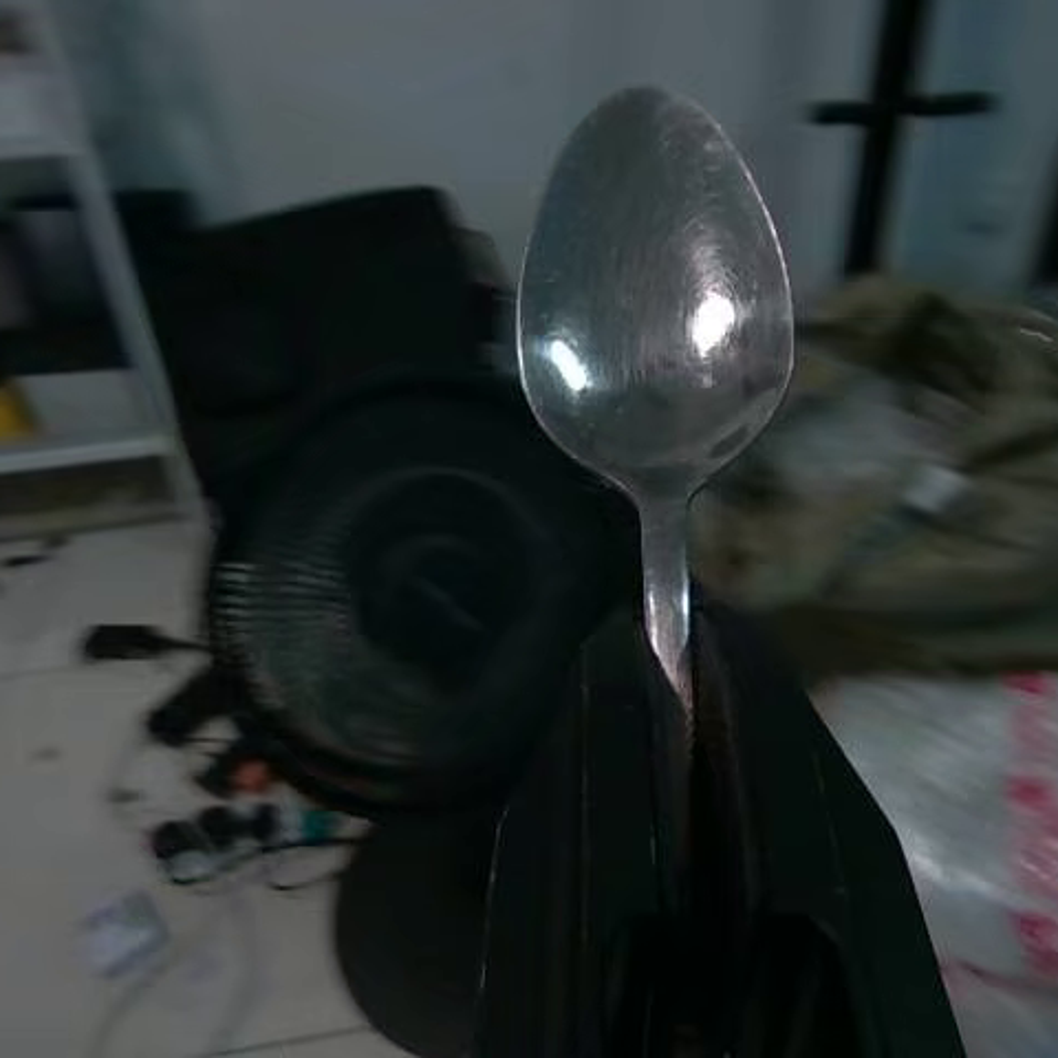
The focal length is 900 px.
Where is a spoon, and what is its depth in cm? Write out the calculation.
Position in the image: (655, 285)
Opposite edges: (536, 419), (768, 419)
Apparent size = 768 - 536 = 232 px
Physical size ≈ 3.2 cm
Distance = focal length · physical size / apparent size = 900 · 3.2 / 232 = 12.4 cm
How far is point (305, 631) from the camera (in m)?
0.617
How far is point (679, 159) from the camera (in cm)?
12.1
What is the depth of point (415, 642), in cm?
63.9
